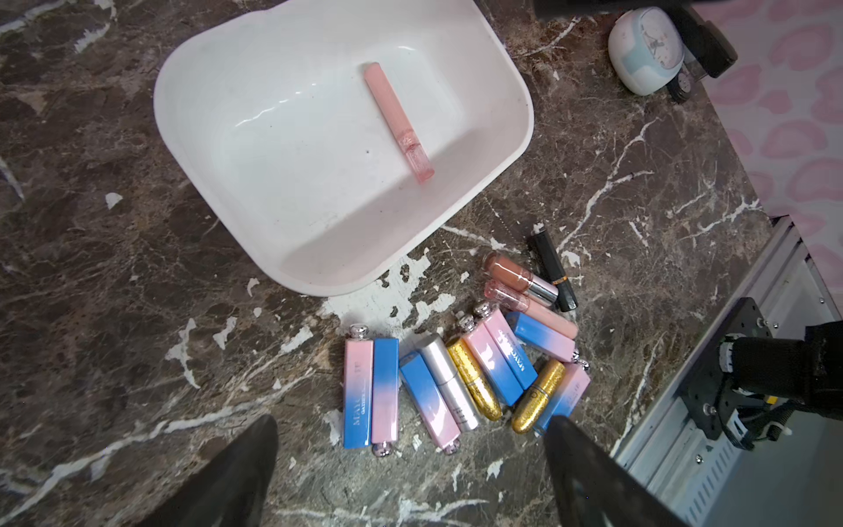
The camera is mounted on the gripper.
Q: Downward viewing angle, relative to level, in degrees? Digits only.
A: 67
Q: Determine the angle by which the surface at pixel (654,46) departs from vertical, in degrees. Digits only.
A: 86
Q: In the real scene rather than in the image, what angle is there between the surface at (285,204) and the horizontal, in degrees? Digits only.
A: 1
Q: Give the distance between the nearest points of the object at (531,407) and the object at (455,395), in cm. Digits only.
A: 4
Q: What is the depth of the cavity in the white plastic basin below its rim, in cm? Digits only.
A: 6
